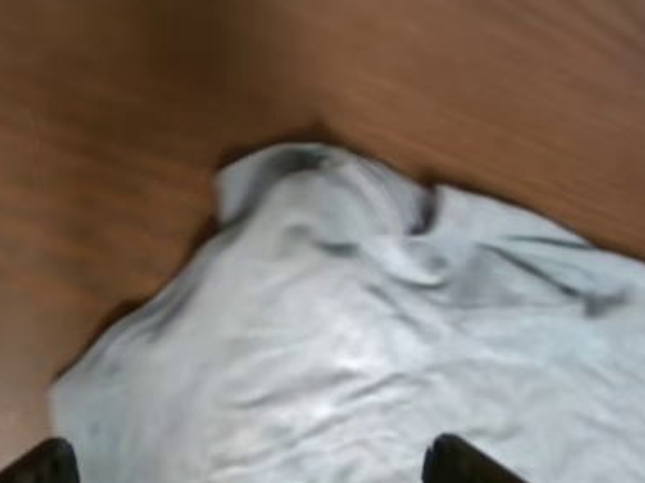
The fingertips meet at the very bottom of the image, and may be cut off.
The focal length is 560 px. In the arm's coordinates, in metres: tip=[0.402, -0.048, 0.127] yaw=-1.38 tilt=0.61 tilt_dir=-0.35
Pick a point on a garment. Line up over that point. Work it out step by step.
Garment: pixel (390, 313)
Going straight down, the gripper lands at: (136, 369)
Gap right in the picture: about 0.118 m
Gap up in the picture: about 0.023 m
Picture right, in the arm's axes = (cos(yaw), sin(yaw)) = (cos(-1.38), sin(-1.38)) = (0.190, -0.982)
Picture up, in the arm's axes = (-sin(yaw), cos(yaw)) = (0.982, 0.190)
Move = gap right * picture right + gap up * picture up = 0.118 * (0.190, -0.982) + 0.023 * (0.982, 0.190) = (0.045, -0.112) m
New position = tip + move = (0.402, -0.048) + (0.045, -0.112) = (0.447, -0.160) m
Distance to move = sqrt(0.045^2 + (-0.112)^2) = 0.121 m
Lined up already (within 0.02 m)? 0.121 >= 0.02, so no
